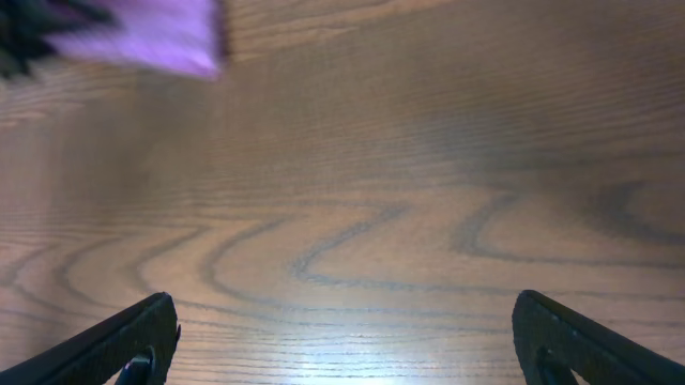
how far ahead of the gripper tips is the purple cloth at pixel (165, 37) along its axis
about 33 centimetres
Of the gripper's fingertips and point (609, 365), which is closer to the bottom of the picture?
point (609, 365)
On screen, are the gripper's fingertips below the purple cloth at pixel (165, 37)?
yes
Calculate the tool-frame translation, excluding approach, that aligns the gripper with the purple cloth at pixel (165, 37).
left by 19 centimetres; up by 7 centimetres
